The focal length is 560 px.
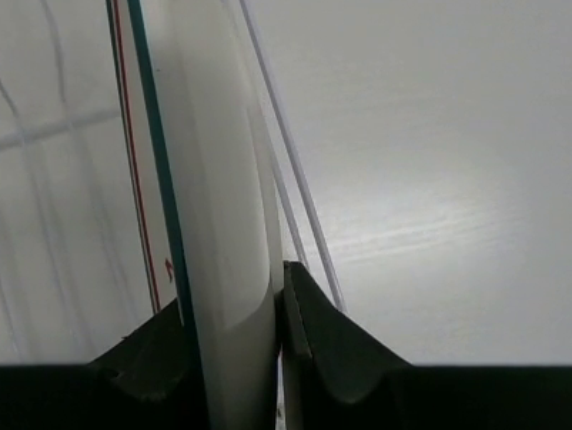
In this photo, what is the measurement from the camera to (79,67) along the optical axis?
0.327 m

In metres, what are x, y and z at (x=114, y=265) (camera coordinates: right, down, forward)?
(-0.099, 0.029, 0.323)

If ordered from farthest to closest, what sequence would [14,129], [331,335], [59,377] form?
[14,129]
[331,335]
[59,377]

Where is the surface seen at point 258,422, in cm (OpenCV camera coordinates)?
(-0.5, 3.5, 9.7)

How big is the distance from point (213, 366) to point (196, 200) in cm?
2.5

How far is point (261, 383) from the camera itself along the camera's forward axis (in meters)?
0.100

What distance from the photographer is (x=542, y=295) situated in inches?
13.39

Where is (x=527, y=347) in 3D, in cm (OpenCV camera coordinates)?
(14.2, 7.8, 33.8)

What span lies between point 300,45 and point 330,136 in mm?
59

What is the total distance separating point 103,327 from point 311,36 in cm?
21.2

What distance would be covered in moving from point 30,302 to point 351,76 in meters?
0.231

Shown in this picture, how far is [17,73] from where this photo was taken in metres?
0.324

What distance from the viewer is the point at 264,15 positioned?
33.6cm

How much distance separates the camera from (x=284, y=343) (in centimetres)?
10.8

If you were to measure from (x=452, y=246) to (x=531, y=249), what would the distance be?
4.8 centimetres

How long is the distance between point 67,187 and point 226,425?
0.881 feet

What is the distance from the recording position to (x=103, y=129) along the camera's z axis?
32.6 centimetres

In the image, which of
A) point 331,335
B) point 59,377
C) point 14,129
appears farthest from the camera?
point 14,129

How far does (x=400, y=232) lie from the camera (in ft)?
1.102

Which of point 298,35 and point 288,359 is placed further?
point 298,35

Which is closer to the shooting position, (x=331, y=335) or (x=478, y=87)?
(x=331, y=335)

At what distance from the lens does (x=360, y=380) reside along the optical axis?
74 mm
